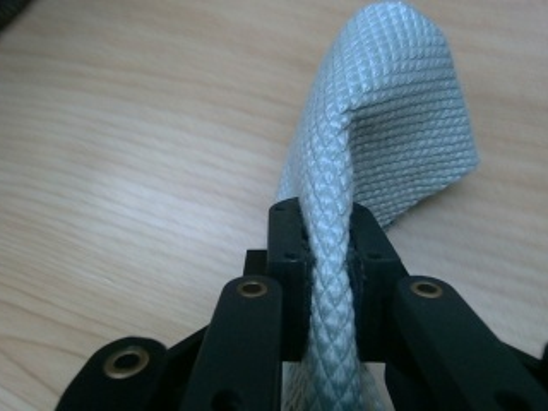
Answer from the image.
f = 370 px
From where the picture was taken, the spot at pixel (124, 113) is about 16.9cm away.
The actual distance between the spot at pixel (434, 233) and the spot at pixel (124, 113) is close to 14.1cm.
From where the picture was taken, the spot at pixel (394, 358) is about 7.1cm away.
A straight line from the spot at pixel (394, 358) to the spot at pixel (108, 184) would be 13.2cm long.
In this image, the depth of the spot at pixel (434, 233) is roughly 13.8cm.
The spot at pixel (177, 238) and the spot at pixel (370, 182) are 7.7cm apart.
